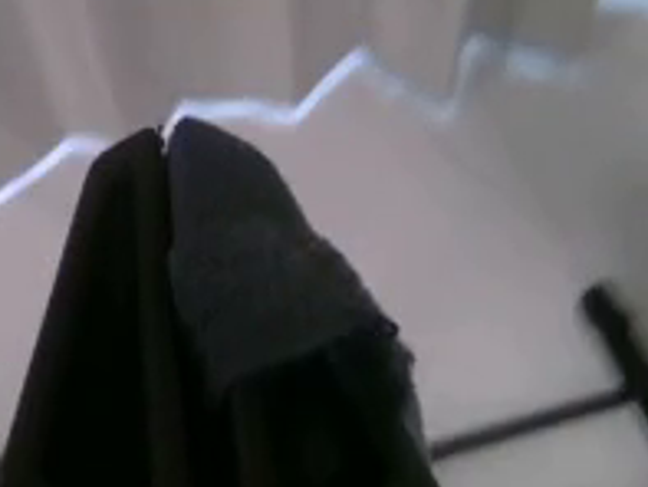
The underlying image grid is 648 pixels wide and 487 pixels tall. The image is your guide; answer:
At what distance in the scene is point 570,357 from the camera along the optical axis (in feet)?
4.31

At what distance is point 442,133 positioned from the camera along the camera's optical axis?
4.796ft

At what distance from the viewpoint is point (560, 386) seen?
1297mm

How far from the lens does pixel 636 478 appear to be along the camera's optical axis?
1.25 m

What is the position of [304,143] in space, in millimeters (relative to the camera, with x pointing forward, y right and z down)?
(1444, -30, -134)

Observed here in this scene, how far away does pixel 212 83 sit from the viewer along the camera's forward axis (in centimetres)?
140.5

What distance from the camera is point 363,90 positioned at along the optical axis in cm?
148.3

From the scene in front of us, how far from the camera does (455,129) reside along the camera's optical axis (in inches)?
57.58

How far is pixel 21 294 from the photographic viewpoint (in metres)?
1.32

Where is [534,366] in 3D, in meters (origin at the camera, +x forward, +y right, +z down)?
(1.308, 0.231, 0.139)

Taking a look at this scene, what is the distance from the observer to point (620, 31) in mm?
1538
